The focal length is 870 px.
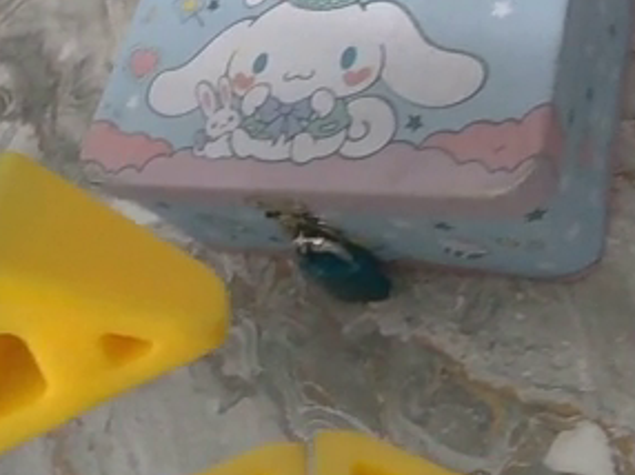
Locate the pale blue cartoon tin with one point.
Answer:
[351,54]

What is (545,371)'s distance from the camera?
27.9 centimetres

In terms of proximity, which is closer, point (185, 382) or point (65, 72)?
point (185, 382)

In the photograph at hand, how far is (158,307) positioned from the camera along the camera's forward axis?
108 millimetres

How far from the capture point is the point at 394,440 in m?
0.296

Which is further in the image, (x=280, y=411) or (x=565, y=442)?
(x=280, y=411)

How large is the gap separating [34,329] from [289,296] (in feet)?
0.786

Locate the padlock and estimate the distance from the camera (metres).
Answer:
(354, 267), 0.301 metres

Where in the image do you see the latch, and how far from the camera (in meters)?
[303,220], 0.283 meters

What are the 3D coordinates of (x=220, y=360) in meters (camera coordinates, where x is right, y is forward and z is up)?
(-0.038, 0.344, -0.048)

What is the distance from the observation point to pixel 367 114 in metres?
0.257

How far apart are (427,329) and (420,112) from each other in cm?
8.9

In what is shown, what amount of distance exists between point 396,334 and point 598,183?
0.087 m

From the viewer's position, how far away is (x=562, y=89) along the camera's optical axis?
0.234 m

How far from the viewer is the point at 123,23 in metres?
0.466

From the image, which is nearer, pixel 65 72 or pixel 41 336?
pixel 41 336

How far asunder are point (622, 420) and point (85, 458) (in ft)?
0.694

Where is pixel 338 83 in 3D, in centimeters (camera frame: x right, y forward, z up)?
(0.6, 26.7, 4.8)

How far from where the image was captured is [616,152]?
11.53 inches

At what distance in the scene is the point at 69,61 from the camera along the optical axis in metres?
0.477
